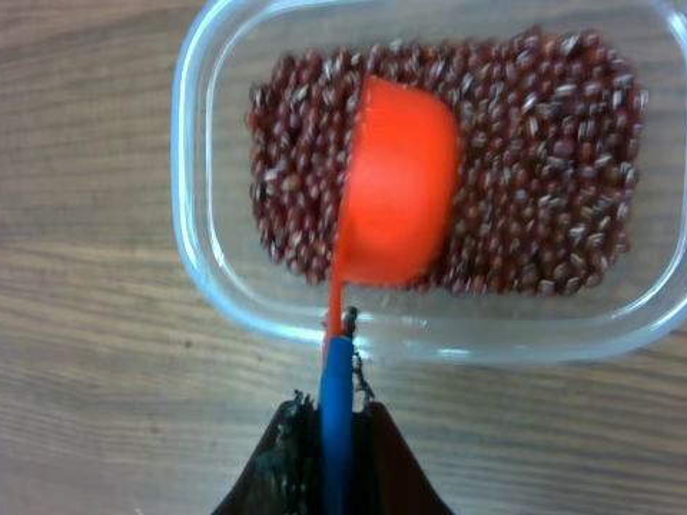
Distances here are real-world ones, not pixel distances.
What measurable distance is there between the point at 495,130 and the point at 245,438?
181mm

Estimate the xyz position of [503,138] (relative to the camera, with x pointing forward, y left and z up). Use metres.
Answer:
(0.163, -0.056, 0.042)

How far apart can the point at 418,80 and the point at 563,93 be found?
0.161 ft

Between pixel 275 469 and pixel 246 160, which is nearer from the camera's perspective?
pixel 275 469

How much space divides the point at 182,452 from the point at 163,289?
0.084 metres

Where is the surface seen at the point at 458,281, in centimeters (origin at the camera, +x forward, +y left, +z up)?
(16.9, -4.2, -0.9)

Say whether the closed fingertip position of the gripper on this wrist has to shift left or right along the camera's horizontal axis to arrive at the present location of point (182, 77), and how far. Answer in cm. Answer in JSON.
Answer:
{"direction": "left", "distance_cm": 5.0}

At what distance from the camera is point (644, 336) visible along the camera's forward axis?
18.8 centimetres

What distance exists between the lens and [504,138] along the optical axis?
0.535 ft

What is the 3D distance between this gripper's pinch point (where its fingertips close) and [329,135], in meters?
0.112

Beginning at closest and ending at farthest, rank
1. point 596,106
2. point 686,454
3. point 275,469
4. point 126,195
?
1. point 275,469
2. point 596,106
3. point 686,454
4. point 126,195

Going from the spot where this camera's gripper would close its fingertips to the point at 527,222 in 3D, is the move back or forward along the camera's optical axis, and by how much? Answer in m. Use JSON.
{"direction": "forward", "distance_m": 0.068}

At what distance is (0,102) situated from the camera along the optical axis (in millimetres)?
248

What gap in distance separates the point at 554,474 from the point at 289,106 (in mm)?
189

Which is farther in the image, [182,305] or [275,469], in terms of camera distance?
[182,305]

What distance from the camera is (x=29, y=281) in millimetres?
251

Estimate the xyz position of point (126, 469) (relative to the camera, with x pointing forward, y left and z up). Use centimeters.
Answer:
(24.6, 11.5, -11.3)

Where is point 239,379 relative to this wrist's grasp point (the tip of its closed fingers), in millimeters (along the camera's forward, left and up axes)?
(133, 51, -25)

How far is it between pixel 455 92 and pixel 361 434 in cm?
13.0

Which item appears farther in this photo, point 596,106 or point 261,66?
point 261,66

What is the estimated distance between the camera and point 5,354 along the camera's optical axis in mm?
258

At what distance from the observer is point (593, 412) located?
0.194m

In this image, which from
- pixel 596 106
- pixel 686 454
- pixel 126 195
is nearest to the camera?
pixel 596 106

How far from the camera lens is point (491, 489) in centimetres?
20.5

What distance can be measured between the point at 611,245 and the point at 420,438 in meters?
0.118

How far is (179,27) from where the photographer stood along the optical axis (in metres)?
0.223

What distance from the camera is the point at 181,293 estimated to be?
232 mm
